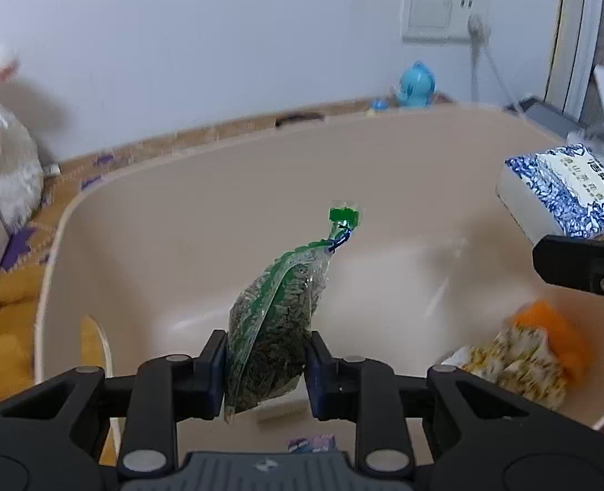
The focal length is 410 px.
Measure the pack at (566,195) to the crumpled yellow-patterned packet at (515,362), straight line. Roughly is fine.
12 cm
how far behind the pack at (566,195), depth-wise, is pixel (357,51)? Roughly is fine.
39 cm
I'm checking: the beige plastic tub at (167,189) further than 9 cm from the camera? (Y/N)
Y
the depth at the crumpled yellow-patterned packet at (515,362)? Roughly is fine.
22 cm
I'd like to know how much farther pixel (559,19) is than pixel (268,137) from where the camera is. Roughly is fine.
39 cm
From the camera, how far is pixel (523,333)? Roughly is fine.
23 cm
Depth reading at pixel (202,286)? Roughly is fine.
27 cm
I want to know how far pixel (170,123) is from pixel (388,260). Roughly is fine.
34 cm
